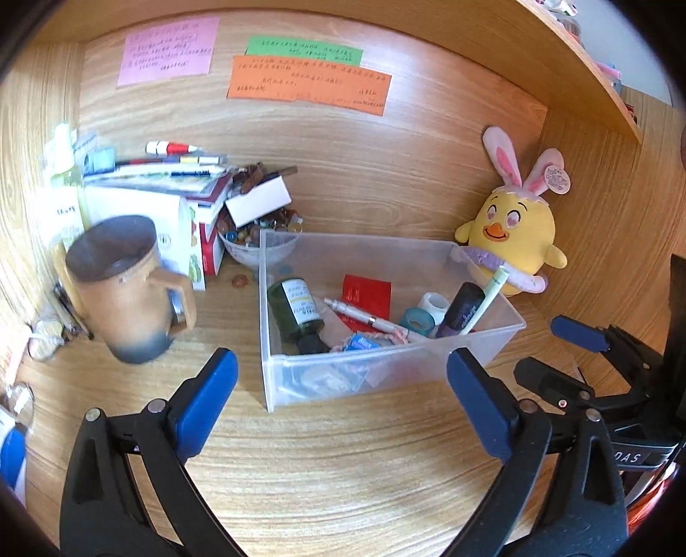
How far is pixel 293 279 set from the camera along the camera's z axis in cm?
24.2

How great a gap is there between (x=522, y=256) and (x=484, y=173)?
0.558 ft

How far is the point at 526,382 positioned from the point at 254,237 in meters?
0.293

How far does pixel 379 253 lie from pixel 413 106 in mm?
221

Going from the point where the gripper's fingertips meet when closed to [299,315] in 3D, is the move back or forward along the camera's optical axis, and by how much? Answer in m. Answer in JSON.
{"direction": "forward", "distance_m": 0.094}

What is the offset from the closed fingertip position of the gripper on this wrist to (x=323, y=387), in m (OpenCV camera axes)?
(-0.015, 0.051, 0.061)

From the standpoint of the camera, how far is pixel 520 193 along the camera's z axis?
329 millimetres

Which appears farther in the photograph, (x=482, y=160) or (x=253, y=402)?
(x=482, y=160)

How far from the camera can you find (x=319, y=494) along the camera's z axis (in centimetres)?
14.4

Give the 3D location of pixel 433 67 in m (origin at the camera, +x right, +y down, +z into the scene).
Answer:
(0.129, -0.298, 0.269)

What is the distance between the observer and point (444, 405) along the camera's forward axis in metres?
0.224

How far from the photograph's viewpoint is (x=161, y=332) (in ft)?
0.626

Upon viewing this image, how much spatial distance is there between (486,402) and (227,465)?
184mm

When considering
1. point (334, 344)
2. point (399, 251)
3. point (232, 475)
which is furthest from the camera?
point (399, 251)

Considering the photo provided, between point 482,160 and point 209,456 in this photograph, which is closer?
point 209,456

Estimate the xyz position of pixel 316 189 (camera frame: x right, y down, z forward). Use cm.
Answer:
(-3.8, -12.7, 36.5)

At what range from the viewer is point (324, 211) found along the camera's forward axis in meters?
0.387

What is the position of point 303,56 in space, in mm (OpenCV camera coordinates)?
(-50, -277, 241)

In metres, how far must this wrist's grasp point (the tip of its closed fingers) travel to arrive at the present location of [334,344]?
0.118

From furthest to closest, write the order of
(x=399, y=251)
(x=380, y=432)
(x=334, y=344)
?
(x=399, y=251), (x=334, y=344), (x=380, y=432)

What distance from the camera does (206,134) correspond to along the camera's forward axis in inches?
10.98

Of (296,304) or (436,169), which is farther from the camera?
(436,169)

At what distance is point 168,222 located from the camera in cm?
19.2

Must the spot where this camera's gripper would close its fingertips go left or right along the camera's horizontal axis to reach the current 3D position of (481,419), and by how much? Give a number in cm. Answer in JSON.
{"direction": "right", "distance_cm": 4.8}

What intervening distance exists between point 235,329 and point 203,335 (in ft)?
0.114

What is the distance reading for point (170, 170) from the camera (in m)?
0.216

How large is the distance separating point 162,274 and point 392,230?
0.353m
